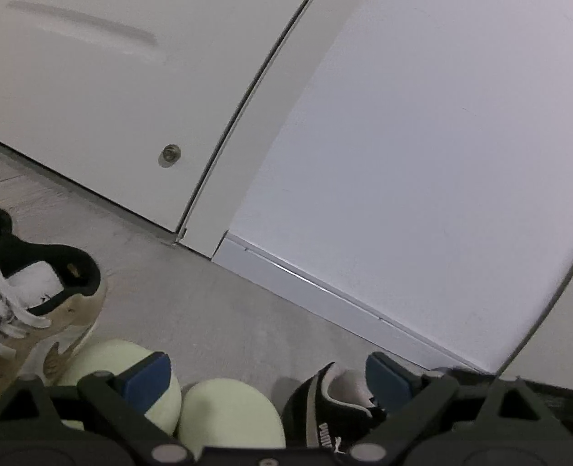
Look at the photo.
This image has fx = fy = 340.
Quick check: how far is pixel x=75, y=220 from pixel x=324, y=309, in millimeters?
They're about 458 mm apart.
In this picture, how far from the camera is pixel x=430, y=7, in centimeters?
Pixel x=430, y=7 sits about 48.4 cm away.
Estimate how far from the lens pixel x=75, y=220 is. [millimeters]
The camera is 474 mm from pixel x=75, y=220.
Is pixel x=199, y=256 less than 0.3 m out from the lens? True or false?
false
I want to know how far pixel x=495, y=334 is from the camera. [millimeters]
Maybe 661 mm.
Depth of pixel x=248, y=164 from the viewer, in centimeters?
About 54.7 cm.
